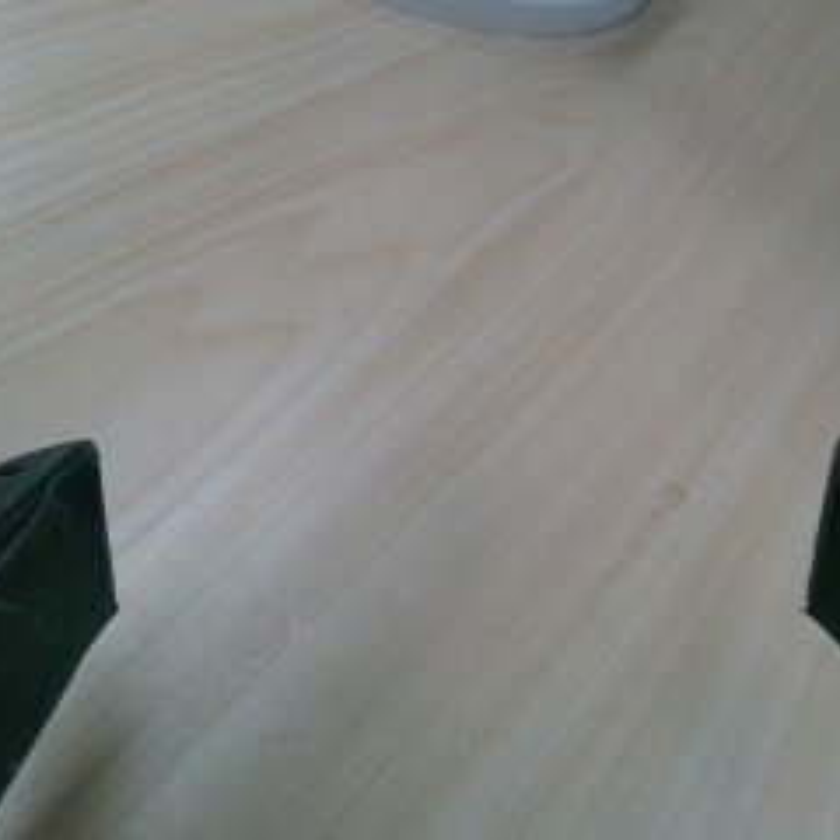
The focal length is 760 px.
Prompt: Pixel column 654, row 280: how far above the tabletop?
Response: 0.0cm.

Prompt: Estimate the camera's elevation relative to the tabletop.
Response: 13.1cm.

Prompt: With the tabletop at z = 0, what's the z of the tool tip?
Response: 3.8cm.

